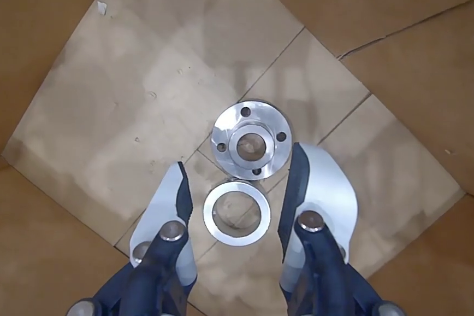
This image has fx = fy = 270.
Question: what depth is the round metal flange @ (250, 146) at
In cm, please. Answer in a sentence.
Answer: The distance between the lens and the round metal flange @ (250, 146) is 19.9 cm.

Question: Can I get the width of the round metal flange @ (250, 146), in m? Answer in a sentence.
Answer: The round metal flange @ (250, 146) is approximately 0.059 m in width.

